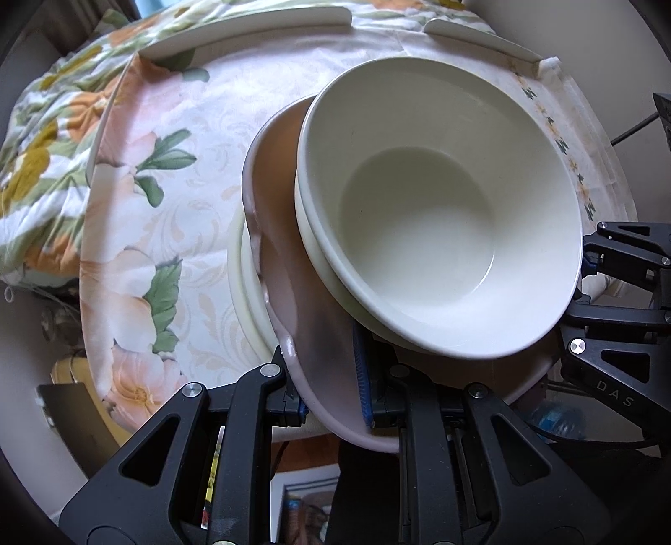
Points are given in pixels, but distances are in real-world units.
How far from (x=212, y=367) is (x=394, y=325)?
136mm

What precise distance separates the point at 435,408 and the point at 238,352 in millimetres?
126

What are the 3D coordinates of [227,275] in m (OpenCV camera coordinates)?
(-0.071, 0.012, 0.159)

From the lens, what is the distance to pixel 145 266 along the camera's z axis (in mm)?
153

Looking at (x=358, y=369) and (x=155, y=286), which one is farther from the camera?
(x=155, y=286)

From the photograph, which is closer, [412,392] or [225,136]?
[412,392]

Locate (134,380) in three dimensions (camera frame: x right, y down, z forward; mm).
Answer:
(-151, 93, 132)

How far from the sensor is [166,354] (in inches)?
5.61

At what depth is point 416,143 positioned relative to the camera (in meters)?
0.13

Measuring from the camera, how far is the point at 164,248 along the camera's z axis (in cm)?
15.8

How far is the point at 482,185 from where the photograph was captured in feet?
0.41

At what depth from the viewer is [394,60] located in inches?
3.33

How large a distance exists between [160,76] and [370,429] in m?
0.37

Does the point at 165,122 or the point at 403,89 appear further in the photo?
the point at 165,122

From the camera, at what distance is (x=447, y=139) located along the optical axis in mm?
122

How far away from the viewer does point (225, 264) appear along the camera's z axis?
160 mm

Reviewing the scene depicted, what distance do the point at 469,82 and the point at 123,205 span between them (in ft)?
0.83
